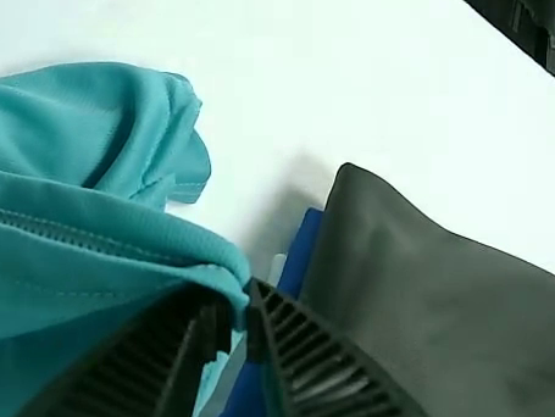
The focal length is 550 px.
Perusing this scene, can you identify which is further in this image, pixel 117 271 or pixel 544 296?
pixel 544 296

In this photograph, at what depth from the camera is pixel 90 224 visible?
0.139 meters

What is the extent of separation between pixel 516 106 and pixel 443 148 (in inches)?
3.11

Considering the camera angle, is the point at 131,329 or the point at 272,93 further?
the point at 272,93

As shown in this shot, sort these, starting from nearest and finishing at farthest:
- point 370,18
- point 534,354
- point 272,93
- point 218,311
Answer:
1. point 218,311
2. point 534,354
3. point 272,93
4. point 370,18

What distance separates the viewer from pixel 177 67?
0.796 ft

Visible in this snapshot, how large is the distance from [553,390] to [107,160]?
19.0cm

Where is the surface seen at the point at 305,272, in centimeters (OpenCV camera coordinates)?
(1.1, 2.6, 21.9)

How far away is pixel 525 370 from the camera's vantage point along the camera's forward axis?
21.7 centimetres

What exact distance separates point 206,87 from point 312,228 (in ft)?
0.261

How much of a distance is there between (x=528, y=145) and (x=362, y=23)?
0.132 metres

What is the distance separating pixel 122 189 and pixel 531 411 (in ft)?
0.561

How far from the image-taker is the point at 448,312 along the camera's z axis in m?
0.207

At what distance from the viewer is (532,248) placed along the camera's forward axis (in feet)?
1.050

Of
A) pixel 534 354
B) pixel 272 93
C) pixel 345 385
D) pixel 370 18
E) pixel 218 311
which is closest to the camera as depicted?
pixel 345 385

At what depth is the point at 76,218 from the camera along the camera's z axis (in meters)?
0.140

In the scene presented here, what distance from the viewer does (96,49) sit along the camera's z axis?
22.7 cm

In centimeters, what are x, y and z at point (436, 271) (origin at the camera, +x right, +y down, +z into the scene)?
(6.1, 2.4, 21.4)

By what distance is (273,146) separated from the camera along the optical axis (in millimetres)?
255

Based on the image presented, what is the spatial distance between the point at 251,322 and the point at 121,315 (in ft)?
0.123

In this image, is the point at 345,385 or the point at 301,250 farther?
the point at 301,250

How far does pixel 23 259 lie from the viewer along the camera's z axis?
13.6cm

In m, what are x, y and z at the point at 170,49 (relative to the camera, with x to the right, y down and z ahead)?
(-0.048, -0.071, 0.244)
